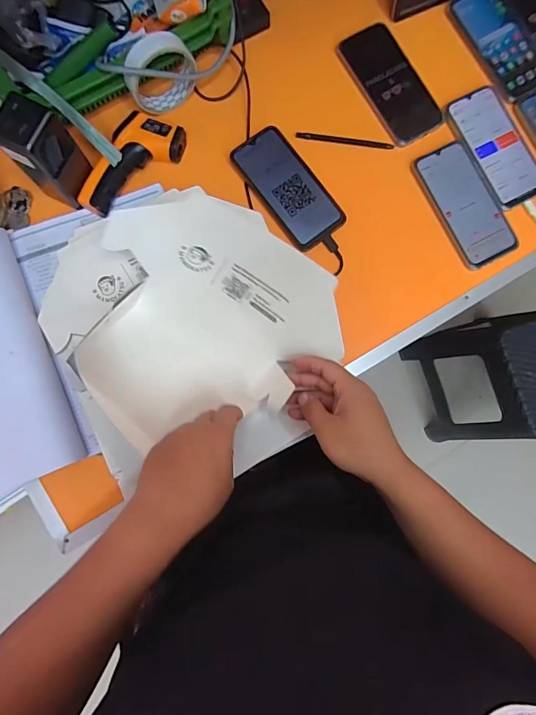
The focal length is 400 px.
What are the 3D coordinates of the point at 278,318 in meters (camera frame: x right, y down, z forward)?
(0.012, -0.044, 0.452)

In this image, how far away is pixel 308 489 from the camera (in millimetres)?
486

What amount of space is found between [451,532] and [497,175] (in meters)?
0.470

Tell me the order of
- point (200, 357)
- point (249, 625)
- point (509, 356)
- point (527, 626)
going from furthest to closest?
point (509, 356) > point (200, 357) > point (249, 625) > point (527, 626)

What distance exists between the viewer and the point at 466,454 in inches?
52.81

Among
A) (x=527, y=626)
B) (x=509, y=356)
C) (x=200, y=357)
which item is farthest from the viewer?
(x=509, y=356)

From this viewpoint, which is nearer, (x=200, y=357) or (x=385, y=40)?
(x=200, y=357)

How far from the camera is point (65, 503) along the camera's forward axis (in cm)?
48.1

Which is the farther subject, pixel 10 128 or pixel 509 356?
pixel 509 356

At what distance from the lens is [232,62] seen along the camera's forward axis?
21.29 inches

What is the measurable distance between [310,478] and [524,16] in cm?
72.6

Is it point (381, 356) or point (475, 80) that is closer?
point (381, 356)

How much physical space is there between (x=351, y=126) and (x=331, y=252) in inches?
7.12

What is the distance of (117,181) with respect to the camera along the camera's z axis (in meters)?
0.494

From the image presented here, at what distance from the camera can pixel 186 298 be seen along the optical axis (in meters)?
0.456

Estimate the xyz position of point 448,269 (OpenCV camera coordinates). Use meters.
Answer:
(0.241, -0.117, 0.531)

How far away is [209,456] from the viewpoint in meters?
0.345

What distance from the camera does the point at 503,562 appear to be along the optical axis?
13.31 inches

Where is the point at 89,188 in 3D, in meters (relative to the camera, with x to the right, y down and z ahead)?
(-0.220, -0.208, 0.490)

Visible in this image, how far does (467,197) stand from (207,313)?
38.4cm

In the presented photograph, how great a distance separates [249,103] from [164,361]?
14.25 inches

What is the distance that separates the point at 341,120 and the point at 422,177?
0.441 feet

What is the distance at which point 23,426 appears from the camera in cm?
47.8
